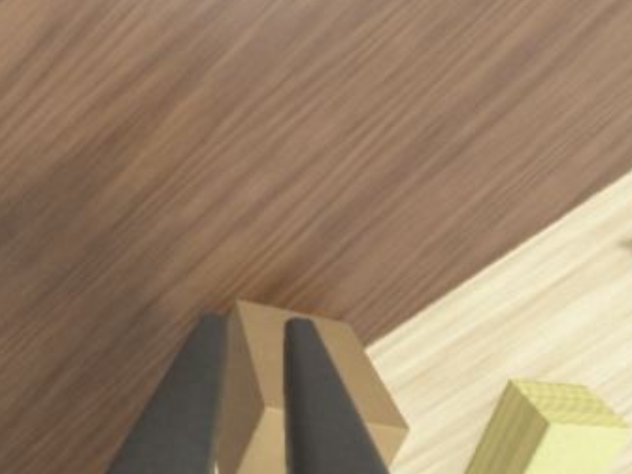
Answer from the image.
deeper object, the block seen at x=261, y=403 vs pixel x=608, y=218: pixel x=608, y=218
pixel x=316, y=231 depth estimate: 180 mm
pixel x=263, y=427–the block seen at x=261, y=403 distance: 6 mm
proximity winner pixel x=263, y=427 vs pixel x=470, y=208: pixel x=263, y=427
more distant: pixel x=48, y=21 or pixel x=531, y=108: pixel x=531, y=108
pixel x=565, y=33 depth from viewpoint: 175 mm
